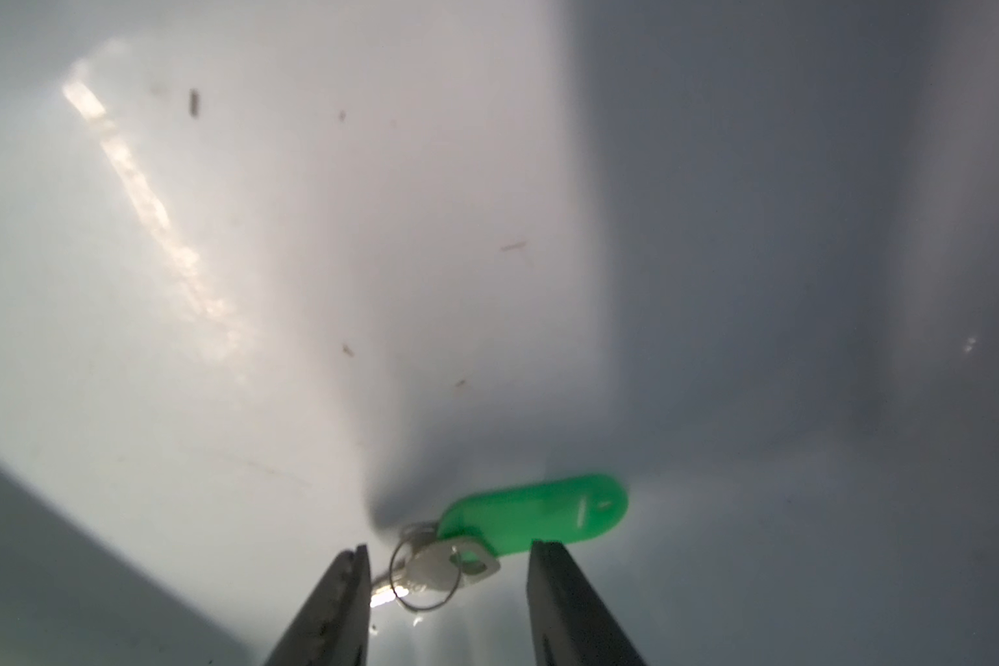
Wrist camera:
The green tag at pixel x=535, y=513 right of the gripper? Yes.
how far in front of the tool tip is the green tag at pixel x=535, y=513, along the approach Something like 1.6 cm.
